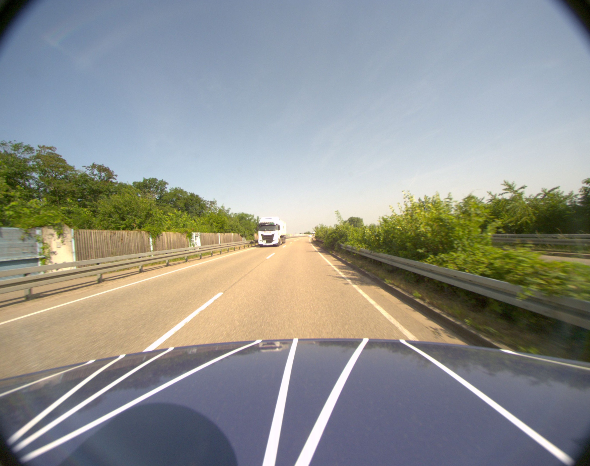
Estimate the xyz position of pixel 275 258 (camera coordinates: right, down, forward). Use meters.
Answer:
(-1.42, 1.60, 14.22)

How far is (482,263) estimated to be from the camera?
4061mm

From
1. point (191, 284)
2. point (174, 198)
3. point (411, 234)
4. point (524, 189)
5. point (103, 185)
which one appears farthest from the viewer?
point (174, 198)

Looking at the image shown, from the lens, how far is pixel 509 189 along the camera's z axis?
54.2ft

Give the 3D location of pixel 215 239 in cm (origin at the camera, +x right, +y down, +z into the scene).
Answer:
(-954, 45, 2455)

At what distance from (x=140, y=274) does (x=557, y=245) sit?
21324 millimetres

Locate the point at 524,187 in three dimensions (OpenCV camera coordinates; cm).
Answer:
(1732, -361, 1572)

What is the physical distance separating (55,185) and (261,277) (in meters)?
39.1

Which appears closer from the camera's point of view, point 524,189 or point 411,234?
point 411,234

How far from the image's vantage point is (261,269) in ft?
32.9

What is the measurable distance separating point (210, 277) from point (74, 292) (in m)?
4.13

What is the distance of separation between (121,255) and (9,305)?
20.5 feet

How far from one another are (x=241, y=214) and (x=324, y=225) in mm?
15583

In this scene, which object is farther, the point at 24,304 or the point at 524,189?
the point at 524,189

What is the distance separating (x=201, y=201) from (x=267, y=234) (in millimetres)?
44310

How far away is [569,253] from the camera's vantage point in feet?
34.5

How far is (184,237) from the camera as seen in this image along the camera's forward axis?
18.1m

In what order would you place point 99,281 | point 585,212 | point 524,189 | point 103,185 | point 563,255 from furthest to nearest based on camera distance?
point 103,185 → point 524,189 → point 585,212 → point 563,255 → point 99,281

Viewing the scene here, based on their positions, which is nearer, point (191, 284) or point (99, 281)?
point (191, 284)

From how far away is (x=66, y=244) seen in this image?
346 inches

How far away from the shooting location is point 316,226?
35.0m

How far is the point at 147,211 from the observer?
1533 centimetres

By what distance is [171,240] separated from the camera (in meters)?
16.3
